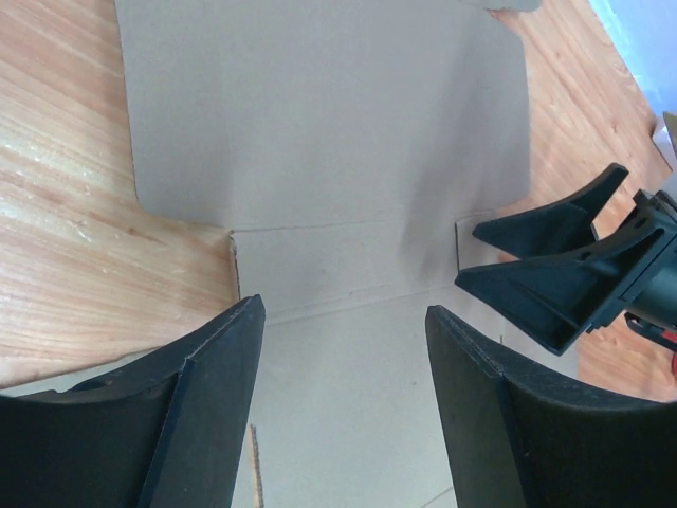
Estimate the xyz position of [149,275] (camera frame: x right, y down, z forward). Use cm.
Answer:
(-10.6, 1.0, 22.2)

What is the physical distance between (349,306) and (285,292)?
0.053 meters

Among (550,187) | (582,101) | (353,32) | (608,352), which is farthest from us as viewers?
(608,352)

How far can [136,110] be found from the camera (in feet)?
0.709

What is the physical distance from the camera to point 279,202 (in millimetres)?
264

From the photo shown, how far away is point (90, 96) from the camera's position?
0.204 meters

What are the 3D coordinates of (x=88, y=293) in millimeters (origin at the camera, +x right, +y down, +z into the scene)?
(-129, 18, 206)

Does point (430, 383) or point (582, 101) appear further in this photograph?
point (582, 101)

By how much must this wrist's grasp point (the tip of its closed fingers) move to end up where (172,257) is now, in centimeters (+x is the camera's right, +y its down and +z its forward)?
(-9.5, -1.9, 7.9)

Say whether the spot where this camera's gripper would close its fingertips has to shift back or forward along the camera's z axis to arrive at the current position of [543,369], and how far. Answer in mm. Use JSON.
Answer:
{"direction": "back", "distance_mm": 61}

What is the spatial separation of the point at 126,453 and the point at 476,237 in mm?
343

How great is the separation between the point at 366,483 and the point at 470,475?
0.815ft

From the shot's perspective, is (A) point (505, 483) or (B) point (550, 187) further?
(B) point (550, 187)

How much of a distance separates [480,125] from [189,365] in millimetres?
357

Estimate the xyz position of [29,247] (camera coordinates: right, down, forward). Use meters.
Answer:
(-0.149, -0.005, 0.192)

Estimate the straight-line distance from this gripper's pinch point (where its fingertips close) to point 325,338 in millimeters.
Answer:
143

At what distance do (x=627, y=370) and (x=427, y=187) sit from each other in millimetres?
453

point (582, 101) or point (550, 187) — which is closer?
point (550, 187)

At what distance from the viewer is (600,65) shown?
496 mm

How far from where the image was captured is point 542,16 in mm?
424

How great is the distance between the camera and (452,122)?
1.156 ft

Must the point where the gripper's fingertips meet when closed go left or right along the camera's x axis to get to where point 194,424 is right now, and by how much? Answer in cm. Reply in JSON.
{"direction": "left", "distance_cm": 3.0}

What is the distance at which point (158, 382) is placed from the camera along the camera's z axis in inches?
2.97

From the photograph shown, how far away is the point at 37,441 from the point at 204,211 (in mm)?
202

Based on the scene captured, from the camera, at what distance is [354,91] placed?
29.4 centimetres

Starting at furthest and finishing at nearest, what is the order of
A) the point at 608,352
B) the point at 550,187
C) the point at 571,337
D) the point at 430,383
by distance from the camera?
the point at 608,352
the point at 550,187
the point at 430,383
the point at 571,337

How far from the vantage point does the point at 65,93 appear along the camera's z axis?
0.198m
